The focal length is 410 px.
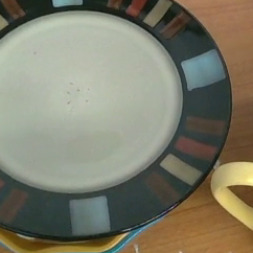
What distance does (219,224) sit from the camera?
320 millimetres

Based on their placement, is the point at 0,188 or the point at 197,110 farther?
the point at 197,110

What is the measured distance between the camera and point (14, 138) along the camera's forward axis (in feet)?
0.944

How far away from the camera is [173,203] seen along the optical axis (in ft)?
0.838

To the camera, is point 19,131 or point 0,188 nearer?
point 0,188

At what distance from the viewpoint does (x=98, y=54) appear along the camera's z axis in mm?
325

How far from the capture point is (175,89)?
0.310 meters

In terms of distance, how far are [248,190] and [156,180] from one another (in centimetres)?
9.9

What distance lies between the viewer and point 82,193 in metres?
0.267

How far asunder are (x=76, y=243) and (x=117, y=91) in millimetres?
114

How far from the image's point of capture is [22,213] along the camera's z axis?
251 millimetres

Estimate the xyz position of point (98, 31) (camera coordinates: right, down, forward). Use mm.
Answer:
(-23, -78, 334)

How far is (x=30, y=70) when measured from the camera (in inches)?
12.44

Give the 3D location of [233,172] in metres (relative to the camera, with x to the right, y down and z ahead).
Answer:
(0.060, 0.026, 0.241)

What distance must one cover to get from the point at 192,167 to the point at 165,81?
7.6 centimetres

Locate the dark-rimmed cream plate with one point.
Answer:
[73, 102]

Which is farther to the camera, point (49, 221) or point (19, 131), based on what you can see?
point (19, 131)

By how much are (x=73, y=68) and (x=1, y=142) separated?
0.082 metres
